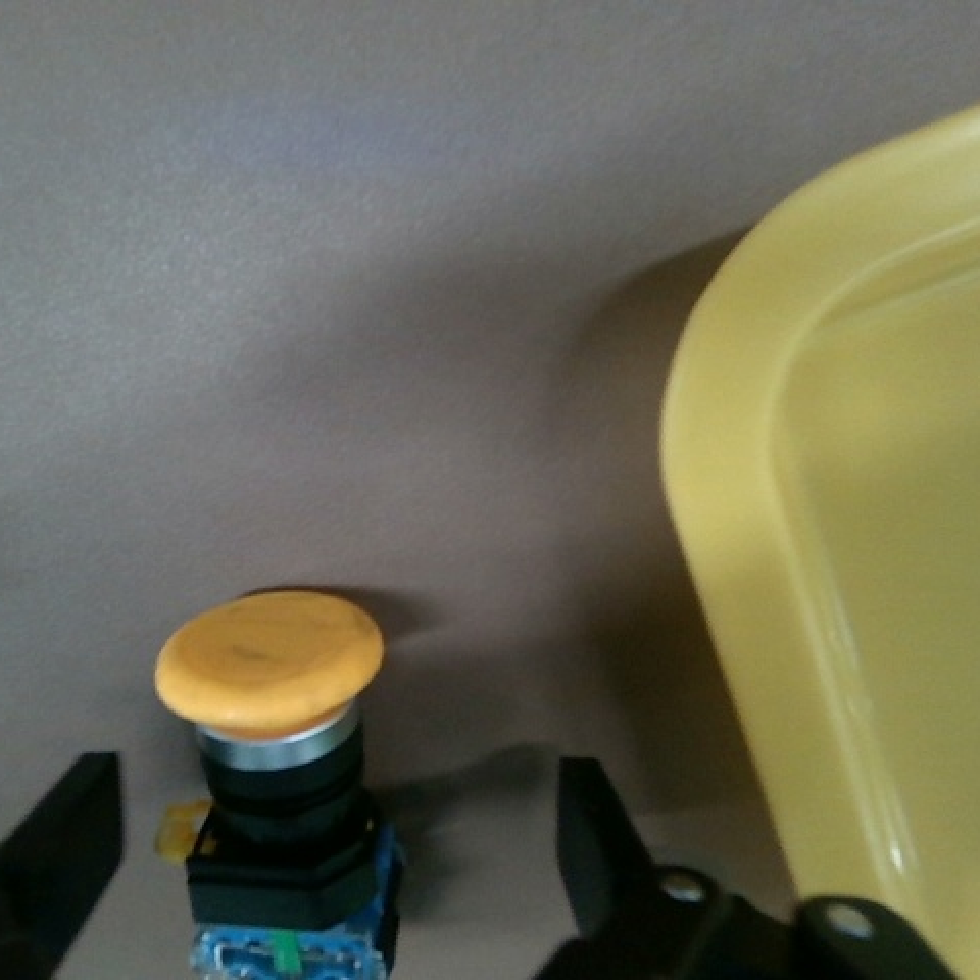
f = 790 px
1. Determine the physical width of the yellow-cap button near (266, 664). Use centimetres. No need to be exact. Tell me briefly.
From the image, the width of the yellow-cap button near (266, 664) is estimated at 4 cm.
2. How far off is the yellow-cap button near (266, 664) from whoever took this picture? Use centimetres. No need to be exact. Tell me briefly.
The distance from the camera to the yellow-cap button near (266, 664) is 13 cm.
